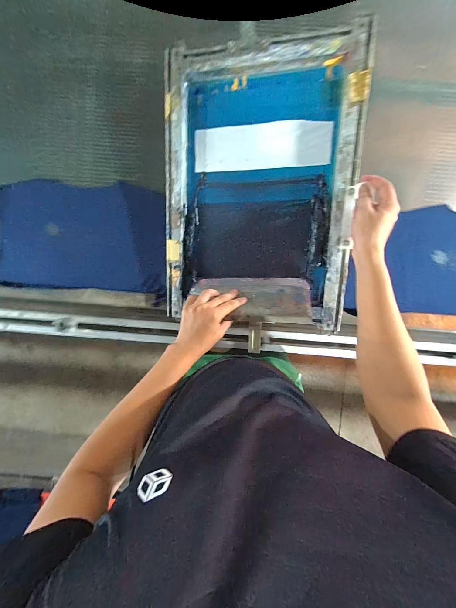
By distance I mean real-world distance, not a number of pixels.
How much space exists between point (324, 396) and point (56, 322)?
1.37 metres

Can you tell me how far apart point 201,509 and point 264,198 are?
54.2 centimetres

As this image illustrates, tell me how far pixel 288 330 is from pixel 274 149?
0.40 metres

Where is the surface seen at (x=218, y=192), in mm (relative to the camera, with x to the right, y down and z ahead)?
(-22, -255, 567)

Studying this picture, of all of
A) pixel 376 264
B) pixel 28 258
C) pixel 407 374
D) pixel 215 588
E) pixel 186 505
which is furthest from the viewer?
pixel 28 258

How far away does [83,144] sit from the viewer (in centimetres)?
64.9

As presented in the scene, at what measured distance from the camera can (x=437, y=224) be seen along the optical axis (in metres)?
0.62

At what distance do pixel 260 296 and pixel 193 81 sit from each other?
47.3 centimetres

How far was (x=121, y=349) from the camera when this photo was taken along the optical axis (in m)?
1.52

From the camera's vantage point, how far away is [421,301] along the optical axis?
0.66 meters

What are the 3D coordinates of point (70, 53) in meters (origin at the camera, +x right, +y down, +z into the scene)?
(-0.378, -0.601, 0.593)

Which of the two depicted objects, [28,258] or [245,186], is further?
[28,258]

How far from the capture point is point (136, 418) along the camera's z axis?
38.7 centimetres

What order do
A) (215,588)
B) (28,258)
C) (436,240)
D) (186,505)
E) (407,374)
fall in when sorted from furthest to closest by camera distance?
(28,258), (436,240), (407,374), (186,505), (215,588)

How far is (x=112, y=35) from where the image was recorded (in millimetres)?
593

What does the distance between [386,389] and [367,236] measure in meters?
0.24

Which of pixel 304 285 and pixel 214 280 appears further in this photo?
pixel 214 280

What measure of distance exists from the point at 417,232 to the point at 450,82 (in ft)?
1.31

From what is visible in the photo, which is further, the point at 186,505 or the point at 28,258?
the point at 28,258

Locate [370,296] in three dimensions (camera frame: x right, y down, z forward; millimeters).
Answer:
(233, -12, 405)

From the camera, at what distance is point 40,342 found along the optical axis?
5.142 feet

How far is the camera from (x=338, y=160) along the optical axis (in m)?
0.49

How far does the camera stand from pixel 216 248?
58.9cm
